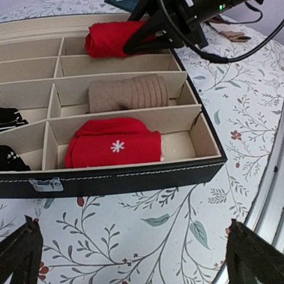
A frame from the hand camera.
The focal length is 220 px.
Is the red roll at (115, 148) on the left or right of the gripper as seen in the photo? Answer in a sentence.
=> The side of the gripper that the red roll at (115, 148) is on is the left.
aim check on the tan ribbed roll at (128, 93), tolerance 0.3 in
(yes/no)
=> no
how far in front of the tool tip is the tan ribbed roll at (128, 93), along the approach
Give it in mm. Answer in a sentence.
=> Projected onto the approach axis, the distance from the fingertips to the tan ribbed roll at (128, 93) comes to 157 mm.
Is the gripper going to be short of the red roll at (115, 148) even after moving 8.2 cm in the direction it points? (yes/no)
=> yes
